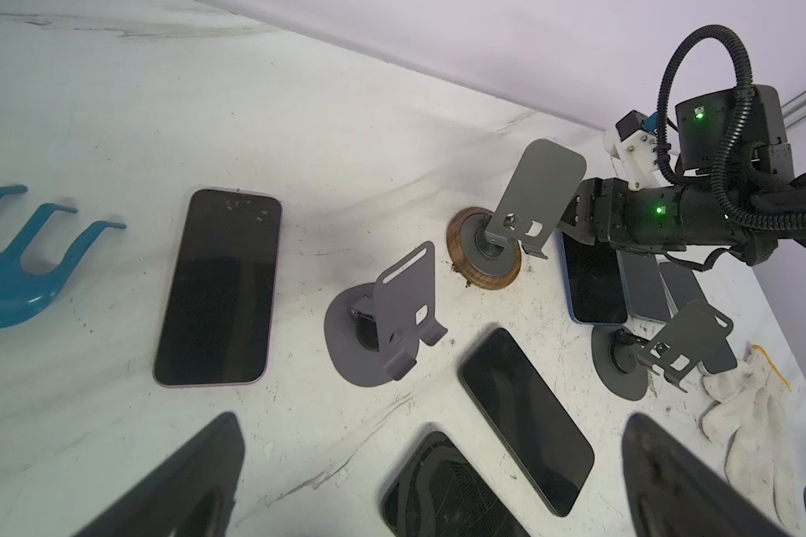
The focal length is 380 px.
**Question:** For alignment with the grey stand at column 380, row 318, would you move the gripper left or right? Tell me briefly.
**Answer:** Left.

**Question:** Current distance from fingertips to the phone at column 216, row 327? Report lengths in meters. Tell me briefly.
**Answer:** It measures 0.250 metres.

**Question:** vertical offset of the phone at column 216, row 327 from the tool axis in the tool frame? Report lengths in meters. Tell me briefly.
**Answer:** It's 0.106 metres down.

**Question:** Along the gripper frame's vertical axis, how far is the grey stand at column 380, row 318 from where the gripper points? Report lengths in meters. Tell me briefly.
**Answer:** It's 0.080 metres down in the gripper's frame.

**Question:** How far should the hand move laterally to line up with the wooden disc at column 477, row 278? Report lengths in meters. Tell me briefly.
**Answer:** My estimate is 0.042 metres to the right.

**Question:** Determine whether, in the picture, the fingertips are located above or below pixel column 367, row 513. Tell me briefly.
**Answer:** The fingertips appear above pixel column 367, row 513 in the picture.

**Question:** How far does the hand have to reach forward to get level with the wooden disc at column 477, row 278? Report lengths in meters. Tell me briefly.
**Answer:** Roughly 0.268 metres.

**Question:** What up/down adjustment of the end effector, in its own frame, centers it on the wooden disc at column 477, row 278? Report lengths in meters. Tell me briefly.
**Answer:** Move 0.143 metres down.

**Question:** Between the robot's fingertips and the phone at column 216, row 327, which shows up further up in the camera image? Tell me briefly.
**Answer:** In the camera image, the phone at column 216, row 327 appears further up.

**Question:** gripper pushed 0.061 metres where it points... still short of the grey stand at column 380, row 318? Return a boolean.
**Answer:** True

